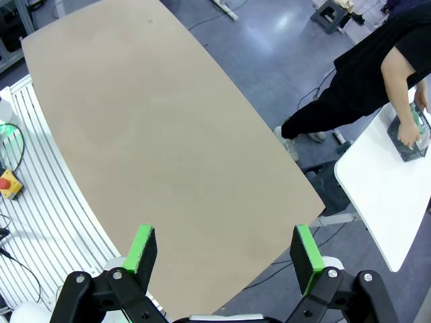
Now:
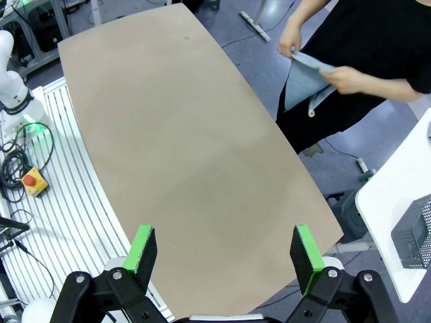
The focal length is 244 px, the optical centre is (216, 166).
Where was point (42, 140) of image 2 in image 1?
[13, 141]
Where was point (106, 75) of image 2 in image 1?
[71, 66]
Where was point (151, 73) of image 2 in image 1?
[116, 60]
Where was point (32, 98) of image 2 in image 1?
[1, 99]
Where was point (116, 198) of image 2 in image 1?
[90, 191]
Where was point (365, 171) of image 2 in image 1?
[342, 142]
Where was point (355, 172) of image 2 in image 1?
[333, 144]
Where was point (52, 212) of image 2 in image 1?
[29, 214]
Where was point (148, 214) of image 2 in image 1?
[124, 204]
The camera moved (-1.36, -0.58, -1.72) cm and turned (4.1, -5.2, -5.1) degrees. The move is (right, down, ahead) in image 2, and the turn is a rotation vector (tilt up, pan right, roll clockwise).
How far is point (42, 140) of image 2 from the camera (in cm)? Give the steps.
Same point in image 1: (13, 141)
Lens distortion: too large to triangulate
Depth by eye: about 77.2 cm
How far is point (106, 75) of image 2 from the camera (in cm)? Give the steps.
Same point in image 1: (71, 66)
Lens distortion: too large to triangulate
Depth by eye: about 75.7 cm
